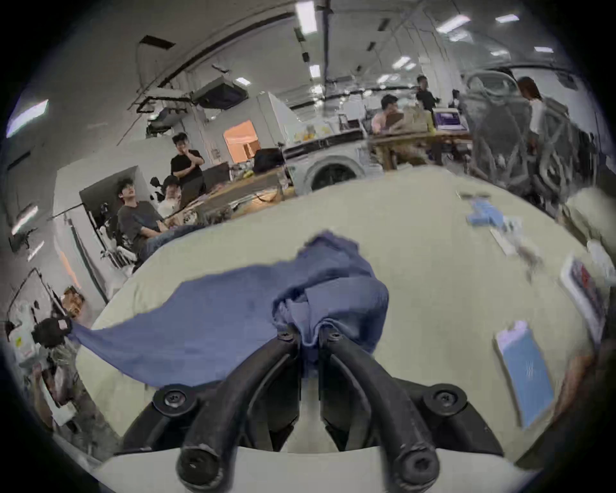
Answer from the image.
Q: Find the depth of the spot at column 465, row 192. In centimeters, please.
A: 45.7 centimeters
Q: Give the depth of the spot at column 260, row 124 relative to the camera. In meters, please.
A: 4.963 meters
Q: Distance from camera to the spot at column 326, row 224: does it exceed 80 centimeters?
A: no
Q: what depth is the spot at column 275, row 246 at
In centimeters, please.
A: 54.0 centimeters
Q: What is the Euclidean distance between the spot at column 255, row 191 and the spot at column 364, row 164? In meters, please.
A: 0.808 meters
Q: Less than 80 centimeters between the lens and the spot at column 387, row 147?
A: no
